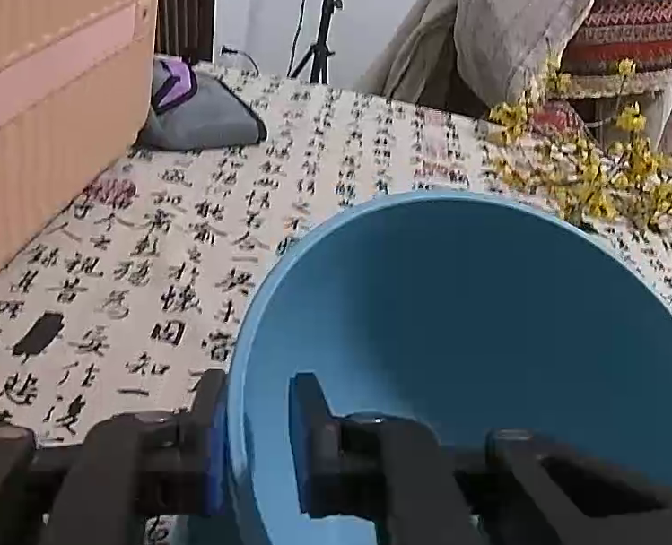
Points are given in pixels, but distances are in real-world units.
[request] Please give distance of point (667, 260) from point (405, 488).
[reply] ~23.1 inches.
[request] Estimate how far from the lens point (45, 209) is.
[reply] ~15.6 inches.
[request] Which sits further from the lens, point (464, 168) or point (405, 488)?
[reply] Point (464, 168).
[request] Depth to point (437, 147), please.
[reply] ~26.5 inches.
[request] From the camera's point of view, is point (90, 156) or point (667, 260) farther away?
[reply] Point (667, 260).
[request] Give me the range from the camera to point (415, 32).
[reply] ~49.6 inches.
